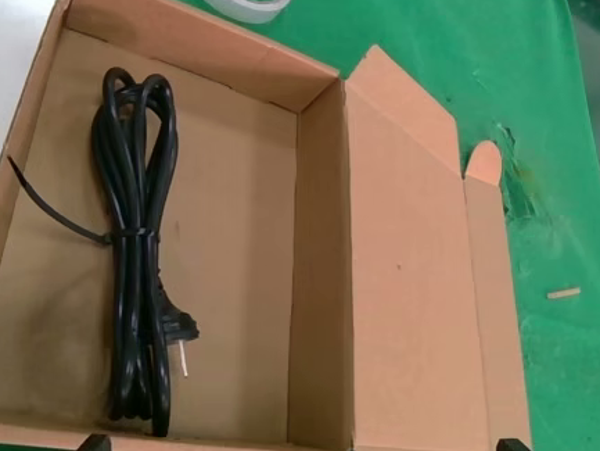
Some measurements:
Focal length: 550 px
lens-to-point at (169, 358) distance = 29.1 cm
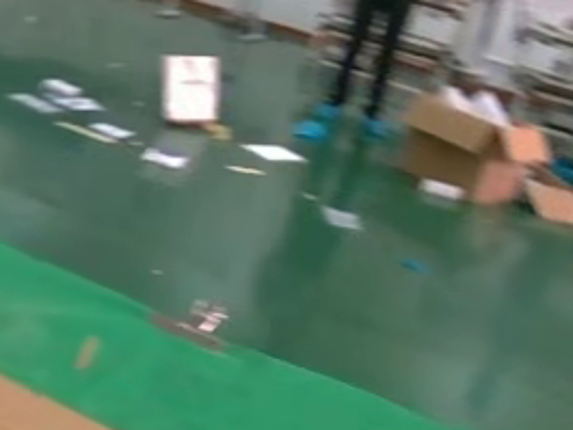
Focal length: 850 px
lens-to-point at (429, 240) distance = 358.9 cm
